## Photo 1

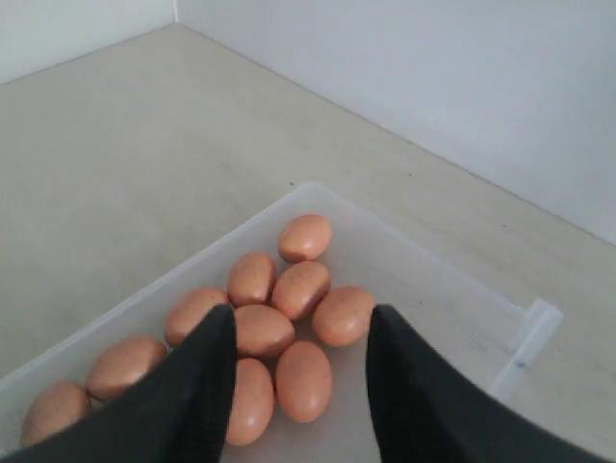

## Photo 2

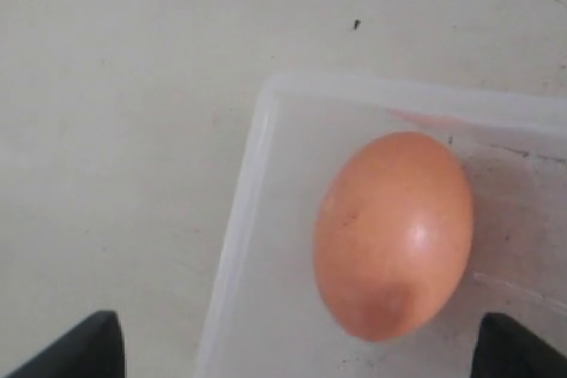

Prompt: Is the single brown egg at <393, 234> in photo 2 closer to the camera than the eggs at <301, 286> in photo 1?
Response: Yes

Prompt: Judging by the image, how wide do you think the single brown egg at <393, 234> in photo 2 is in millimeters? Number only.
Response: 42

